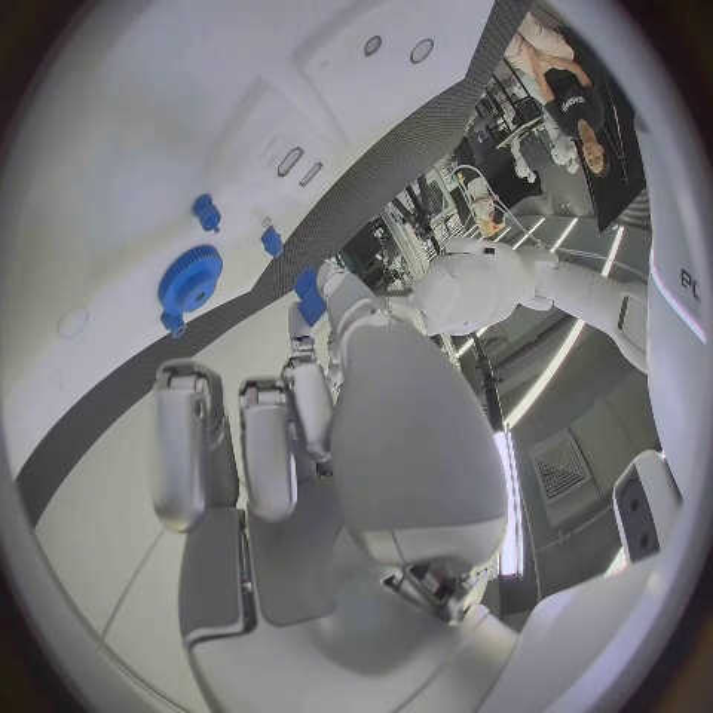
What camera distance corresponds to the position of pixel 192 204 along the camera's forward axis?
8.9cm

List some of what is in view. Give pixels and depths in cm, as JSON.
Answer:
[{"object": "blue gear", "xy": [189, 278], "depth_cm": 12.7}]

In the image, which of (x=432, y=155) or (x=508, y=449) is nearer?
(x=432, y=155)

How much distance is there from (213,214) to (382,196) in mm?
423

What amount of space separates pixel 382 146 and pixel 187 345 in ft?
1.198

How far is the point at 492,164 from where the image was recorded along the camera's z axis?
1.740 metres

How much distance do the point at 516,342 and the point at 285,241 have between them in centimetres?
377.3

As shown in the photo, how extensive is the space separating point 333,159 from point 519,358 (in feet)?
11.289

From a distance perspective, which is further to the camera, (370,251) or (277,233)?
(370,251)

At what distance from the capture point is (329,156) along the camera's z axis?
0.147 metres

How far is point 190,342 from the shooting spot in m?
0.257

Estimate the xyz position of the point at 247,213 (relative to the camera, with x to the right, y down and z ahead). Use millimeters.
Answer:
(-89, -100, 143)

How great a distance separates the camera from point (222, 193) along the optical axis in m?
0.102

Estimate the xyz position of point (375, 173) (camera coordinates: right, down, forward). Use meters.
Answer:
(0.041, -0.240, 0.271)

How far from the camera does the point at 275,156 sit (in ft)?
0.347

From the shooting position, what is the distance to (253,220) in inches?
6.26

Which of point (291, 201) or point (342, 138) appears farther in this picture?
point (291, 201)

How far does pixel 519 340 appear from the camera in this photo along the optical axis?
8.685 ft
